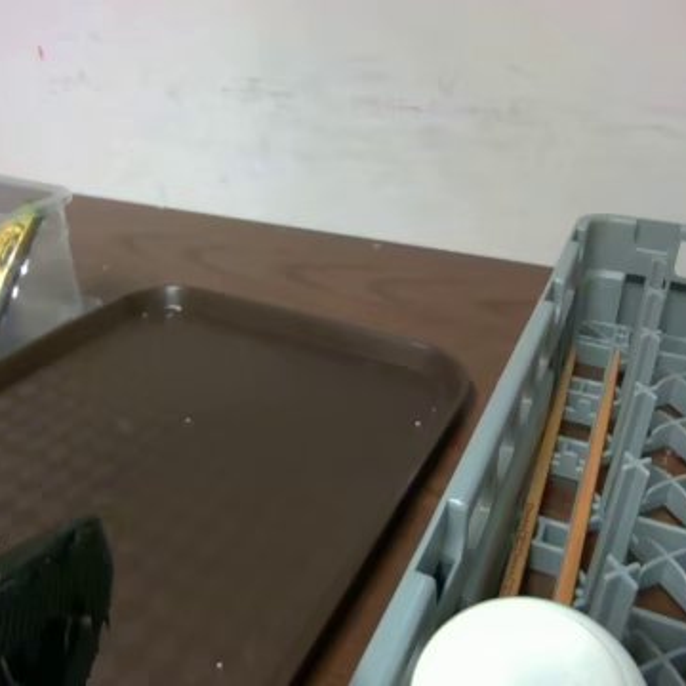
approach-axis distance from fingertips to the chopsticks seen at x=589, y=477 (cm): 19.4
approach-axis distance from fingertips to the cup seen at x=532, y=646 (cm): 3.3
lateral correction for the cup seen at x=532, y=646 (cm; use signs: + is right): +3.1
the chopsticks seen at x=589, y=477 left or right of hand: right
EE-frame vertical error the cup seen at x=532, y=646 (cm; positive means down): +5.8
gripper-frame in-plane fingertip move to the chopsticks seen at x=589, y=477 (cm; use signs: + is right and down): (+9.7, +12.9)
